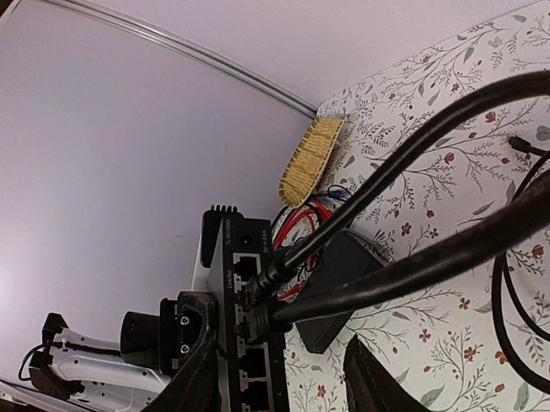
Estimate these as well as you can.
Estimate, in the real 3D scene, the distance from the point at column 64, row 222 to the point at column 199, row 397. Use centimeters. About 68.7 centimeters apart.
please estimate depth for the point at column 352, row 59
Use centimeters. It's roughly 53.6 centimeters from the lens.
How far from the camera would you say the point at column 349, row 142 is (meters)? Roughly 0.546 meters from the viewpoint.
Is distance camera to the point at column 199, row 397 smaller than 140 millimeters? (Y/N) Y
